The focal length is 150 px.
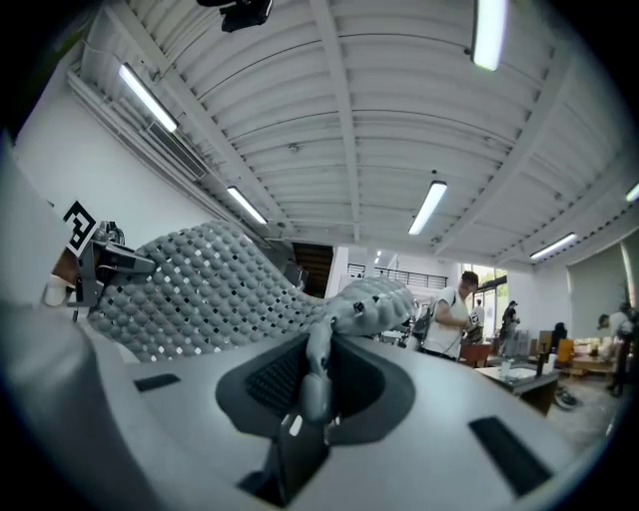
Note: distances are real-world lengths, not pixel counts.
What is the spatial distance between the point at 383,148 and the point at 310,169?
0.996 m

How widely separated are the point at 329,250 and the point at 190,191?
3.450m

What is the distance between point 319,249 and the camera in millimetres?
4160

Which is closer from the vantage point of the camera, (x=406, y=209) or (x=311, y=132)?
(x=311, y=132)

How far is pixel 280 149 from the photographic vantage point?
5.432ft

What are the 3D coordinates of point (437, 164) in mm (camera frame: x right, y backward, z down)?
(1307, -1295, -1036)

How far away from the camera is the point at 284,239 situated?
3.858 m

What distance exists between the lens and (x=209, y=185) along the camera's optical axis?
250.3 cm

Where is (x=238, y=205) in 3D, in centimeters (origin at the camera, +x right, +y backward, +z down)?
(-186.8, -305.1, -114.9)

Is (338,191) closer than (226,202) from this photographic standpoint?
Yes

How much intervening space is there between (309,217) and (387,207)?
63.31 inches

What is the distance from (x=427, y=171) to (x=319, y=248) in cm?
311.4

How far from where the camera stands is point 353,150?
4.512 feet

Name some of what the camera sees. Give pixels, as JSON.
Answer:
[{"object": "mat", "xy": [206, 285]}]

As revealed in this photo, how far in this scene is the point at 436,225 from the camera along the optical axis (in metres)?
2.292

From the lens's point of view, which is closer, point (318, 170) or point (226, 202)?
point (318, 170)

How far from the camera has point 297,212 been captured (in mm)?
3083

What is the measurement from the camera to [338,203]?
250.1cm
